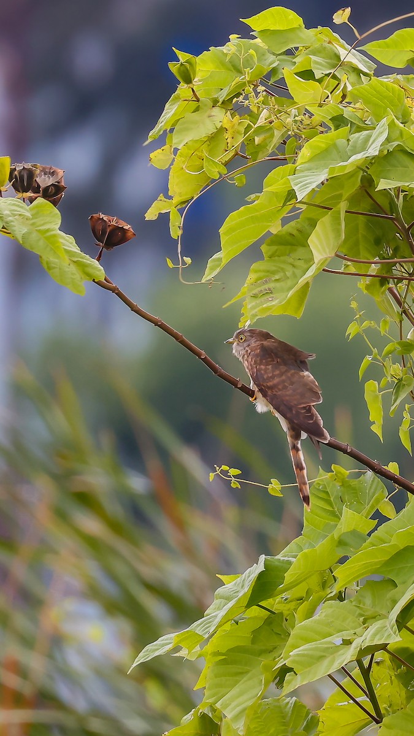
Operator: How long is the green leaf near column 217, row 610 from one end to the other? I need it in cm. Tell me briefly.
Robot: Around 27 cm, longest side.
Operator: open gripper how much for the brown bird near column 283, row 392? I need it in cm. Answer in a sentence.
Robot: I'd put it at 12 cm.
Operator: How far does the dried flower capsule near column 110, row 230 extend at its longest? I need it in cm. Tell me briefly.
Robot: Best guess, 7 cm.
Operator: What's the depth of the brown stem near column 348, row 210 in this frame? I need it in cm. Tell me briefly.
Robot: 160 cm from the camera.
Operator: Let me know whether the brown stem near column 348, row 210 exceeds 2 cm in width.
Robot: no
